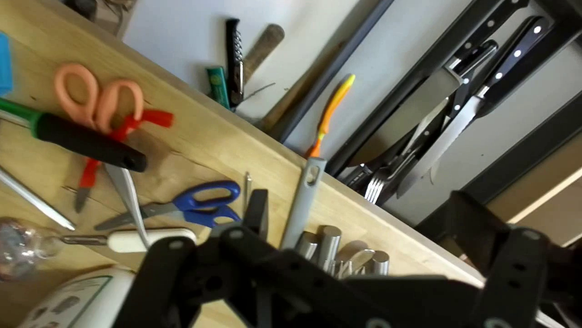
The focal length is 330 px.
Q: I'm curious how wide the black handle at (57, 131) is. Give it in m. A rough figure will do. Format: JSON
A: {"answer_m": 0.03}
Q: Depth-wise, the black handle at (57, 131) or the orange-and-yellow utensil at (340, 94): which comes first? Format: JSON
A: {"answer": "black handle"}
